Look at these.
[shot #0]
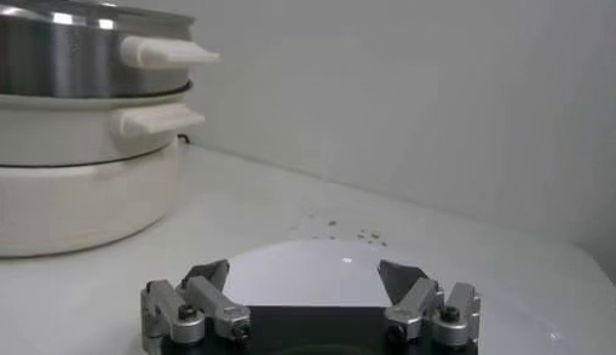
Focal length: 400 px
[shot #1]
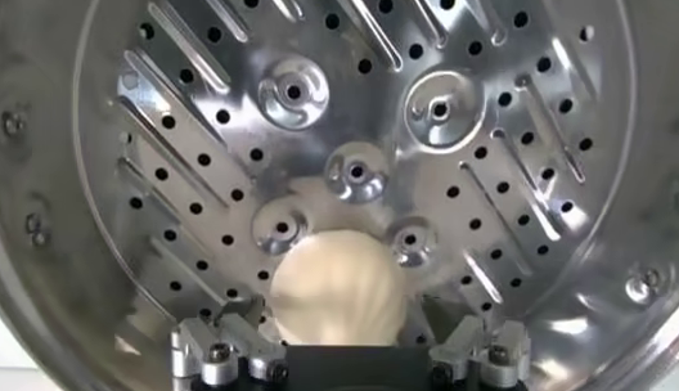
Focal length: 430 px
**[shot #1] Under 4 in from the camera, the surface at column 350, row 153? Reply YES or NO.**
NO

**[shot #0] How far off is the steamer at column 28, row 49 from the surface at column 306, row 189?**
Estimated: 15.7 in.

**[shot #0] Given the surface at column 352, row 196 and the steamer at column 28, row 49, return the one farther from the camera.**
The surface at column 352, row 196, I'd say.

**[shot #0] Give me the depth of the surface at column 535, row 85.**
I'd say 20.7 in.

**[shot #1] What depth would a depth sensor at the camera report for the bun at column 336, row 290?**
Looks like 9.2 in.

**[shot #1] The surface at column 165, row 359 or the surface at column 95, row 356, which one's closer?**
The surface at column 95, row 356 is nearer.

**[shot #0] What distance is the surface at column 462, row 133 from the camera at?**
Its depth is about 22.5 in.

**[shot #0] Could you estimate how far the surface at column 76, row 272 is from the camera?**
The depth is 13.3 in.

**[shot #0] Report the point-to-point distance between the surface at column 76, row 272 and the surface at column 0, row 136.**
Roughly 5.0 in.

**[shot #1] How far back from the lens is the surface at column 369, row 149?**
I'd estimate 8.7 in.

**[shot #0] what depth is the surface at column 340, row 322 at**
Around 6.2 in.

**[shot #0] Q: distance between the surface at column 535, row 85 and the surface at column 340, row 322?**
Somewhere around 19.4 in.

